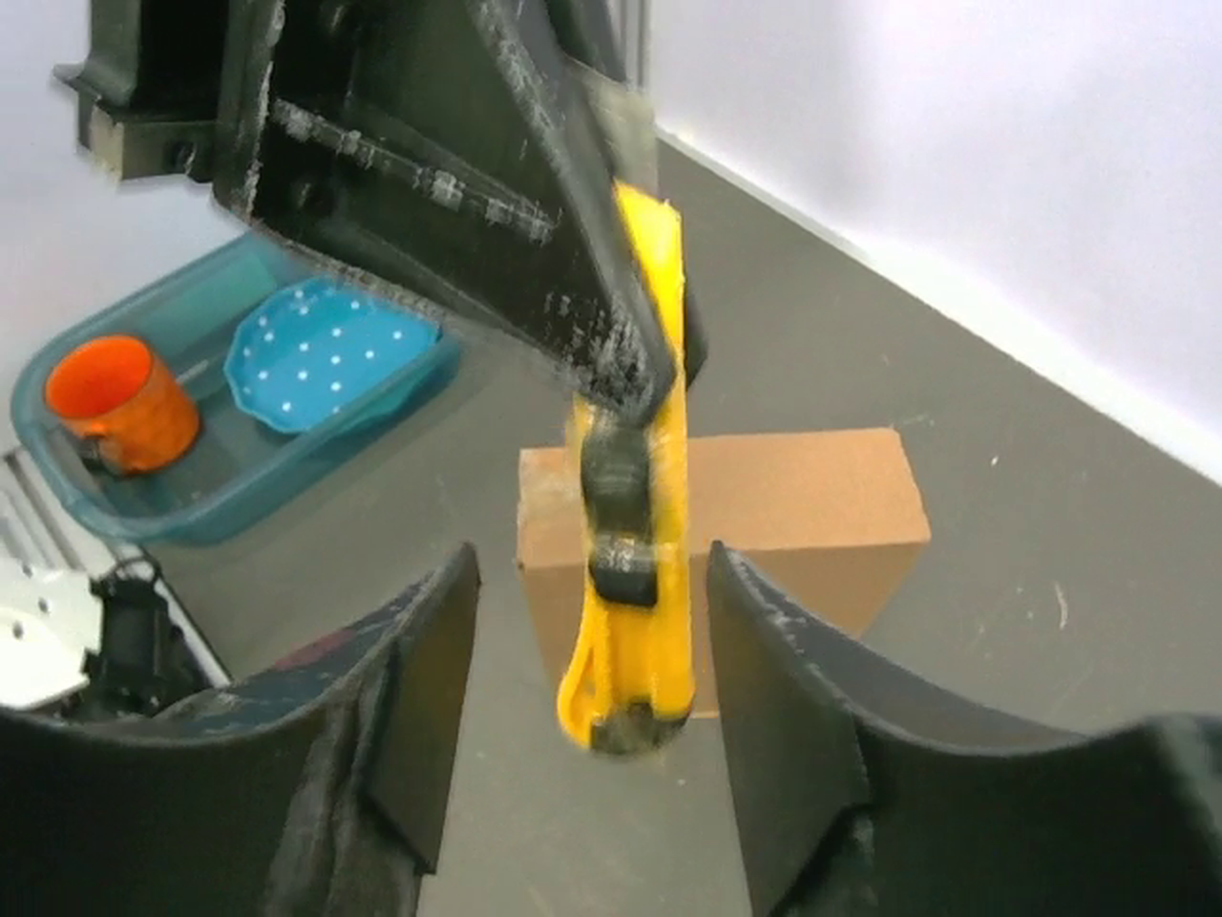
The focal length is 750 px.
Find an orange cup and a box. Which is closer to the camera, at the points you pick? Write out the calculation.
Orange cup: pixel (111, 390), depth ≈ 62.2 cm
Box: pixel (821, 507), depth ≈ 33.6 cm
Comparison: 33.6 < 62.2
Answer: box
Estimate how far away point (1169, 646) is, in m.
0.569
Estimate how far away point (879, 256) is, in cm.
80.2
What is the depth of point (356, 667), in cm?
8.9
